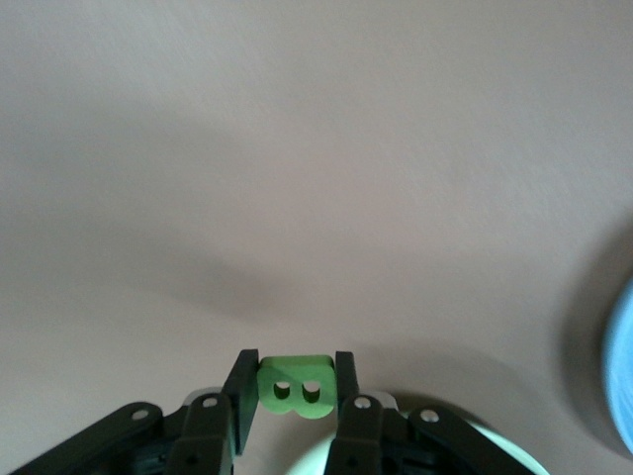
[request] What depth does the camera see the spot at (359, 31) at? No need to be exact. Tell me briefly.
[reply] Maybe 211 millimeters.
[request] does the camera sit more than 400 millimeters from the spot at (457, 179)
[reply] Nope
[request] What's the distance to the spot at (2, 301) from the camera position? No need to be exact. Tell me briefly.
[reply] Close to 254 millimeters.
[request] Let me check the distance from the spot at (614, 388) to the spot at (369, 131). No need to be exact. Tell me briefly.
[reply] Estimated: 212 millimeters.
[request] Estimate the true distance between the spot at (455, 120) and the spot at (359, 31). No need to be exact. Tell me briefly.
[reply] About 73 millimeters apart.
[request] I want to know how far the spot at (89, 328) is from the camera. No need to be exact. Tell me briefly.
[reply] 255 millimeters or so.
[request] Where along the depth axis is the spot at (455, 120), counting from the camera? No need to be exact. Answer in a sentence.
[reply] Its depth is about 218 millimeters.
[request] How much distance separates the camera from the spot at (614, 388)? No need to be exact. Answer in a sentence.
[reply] That's 228 millimeters.
